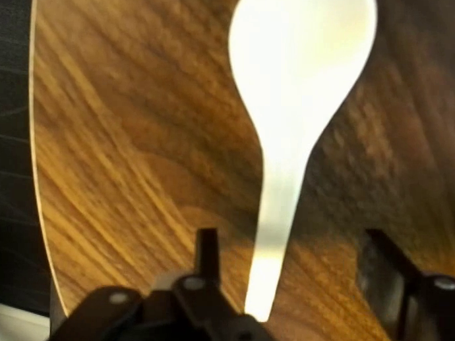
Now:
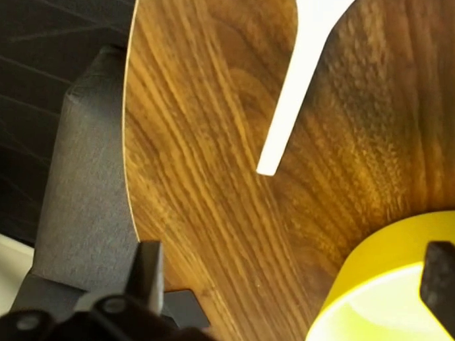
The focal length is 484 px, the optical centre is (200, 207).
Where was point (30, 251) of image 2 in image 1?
[47, 321]
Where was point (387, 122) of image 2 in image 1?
[411, 244]
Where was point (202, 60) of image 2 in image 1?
[140, 202]
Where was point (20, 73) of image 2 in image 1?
[13, 147]
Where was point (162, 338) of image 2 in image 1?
on the gripper
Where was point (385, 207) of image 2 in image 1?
hidden
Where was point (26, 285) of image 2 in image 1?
out of view
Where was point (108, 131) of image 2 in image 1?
hidden
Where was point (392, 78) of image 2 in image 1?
[410, 193]
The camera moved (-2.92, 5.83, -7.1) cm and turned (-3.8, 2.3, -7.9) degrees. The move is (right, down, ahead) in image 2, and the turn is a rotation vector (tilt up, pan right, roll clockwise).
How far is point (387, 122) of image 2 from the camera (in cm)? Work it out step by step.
In image 1: (411, 244)
Lens distortion: small
Corrected for the turn = (411, 244) rotated by (3.8, -2.3, 7.9) degrees = (383, 238)
Shift in y = 238 - 122 = 116 px
Pixels from centre = 238 - 207 = 31 px
Depth = (focal length * move down - pixels from centre * move ahead) / shift = (484 * 5.83 - 31 * (-7.1)) / 116 = (2821.72 - (-220.1)) / 116 = 3041.82 / 116 = 26.2 cm
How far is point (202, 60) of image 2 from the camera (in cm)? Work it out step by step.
In image 1: (140, 202)
Lens distortion: small
Corrected for the turn = (140, 202) rotated by (3.8, -2.3, 7.9) degrees = (123, 160)
Shift in y = 160 - 60 = 100 px
Pixels from centre = 160 - 207 = -47 px
Depth = (focal length * move down - pixels from centre * move ahead) / shift = (484 * 5.83 - (-47) * (-7.1)) / 100 = (2821.72 - 333.7) / 100 = 2488.02 / 100 = 24.9 cm
